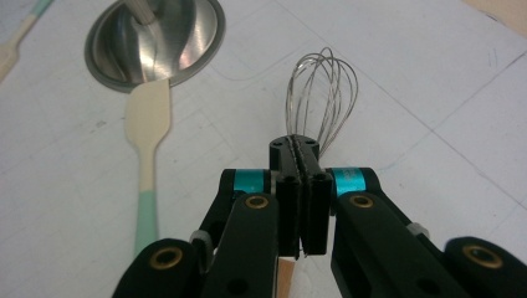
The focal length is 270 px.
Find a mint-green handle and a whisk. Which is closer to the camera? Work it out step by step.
Mint-green handle: at (147, 211), depth ≈ 19.8 cm
Whisk: at (322, 87), depth ≈ 23.1 cm
Depths: 19.8 < 23.1
Closer to the camera: mint-green handle
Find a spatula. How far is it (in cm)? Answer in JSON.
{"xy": [147, 121], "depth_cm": 23.1}
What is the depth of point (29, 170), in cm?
22.7
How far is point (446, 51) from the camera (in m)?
0.233
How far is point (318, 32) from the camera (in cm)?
25.6
